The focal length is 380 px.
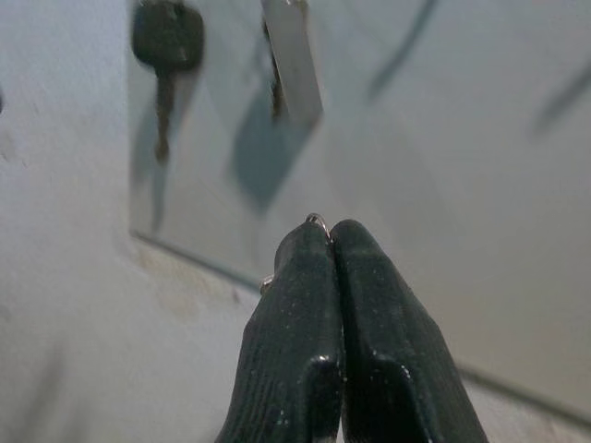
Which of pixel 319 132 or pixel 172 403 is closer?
pixel 319 132

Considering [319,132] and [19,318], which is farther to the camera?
[19,318]

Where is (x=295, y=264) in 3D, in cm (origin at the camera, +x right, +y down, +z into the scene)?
(0.0, 0.9, 7.5)

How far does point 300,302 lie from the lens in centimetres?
6.5

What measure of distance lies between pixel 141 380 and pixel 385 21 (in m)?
0.292

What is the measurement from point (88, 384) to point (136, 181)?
0.731 ft

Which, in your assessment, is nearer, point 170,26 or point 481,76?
point 481,76

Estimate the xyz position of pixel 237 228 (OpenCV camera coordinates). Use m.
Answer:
(-0.030, 0.006, 0.196)

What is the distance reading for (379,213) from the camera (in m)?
0.156

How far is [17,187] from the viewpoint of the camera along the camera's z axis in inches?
11.75

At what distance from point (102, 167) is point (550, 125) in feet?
0.776

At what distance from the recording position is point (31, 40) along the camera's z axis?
0.781ft

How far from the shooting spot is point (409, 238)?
15.3 centimetres

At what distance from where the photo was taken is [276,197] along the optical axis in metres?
0.178

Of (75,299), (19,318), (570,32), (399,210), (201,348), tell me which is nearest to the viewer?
(570,32)

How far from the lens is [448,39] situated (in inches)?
5.01

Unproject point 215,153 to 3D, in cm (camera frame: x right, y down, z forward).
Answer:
(-4.0, -3.2, 18.8)

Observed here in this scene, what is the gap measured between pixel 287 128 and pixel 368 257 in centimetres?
10.2

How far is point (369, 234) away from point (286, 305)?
3.5 centimetres

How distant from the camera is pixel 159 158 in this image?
20.9cm

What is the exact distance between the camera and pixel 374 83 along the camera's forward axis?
142 mm

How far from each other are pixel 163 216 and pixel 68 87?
0.342ft

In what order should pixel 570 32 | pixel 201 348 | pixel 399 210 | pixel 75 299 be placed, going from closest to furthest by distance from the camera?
1. pixel 570 32
2. pixel 399 210
3. pixel 201 348
4. pixel 75 299
